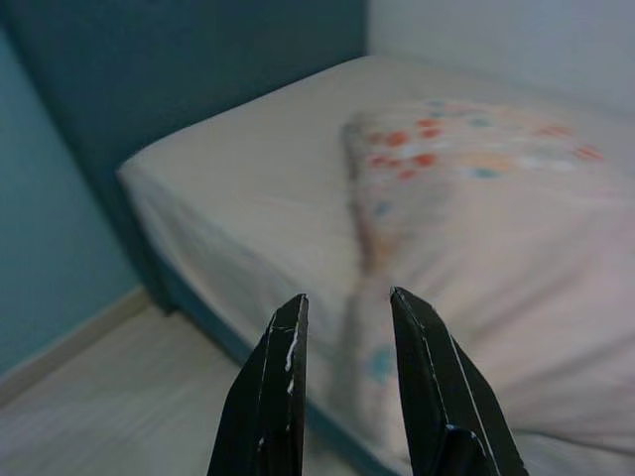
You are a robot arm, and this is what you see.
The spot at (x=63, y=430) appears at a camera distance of 32.2 inches.
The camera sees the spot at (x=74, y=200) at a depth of 31.0 inches.
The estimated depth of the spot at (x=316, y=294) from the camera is 19.1 inches.
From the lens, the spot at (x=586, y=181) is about 17.4 inches away.
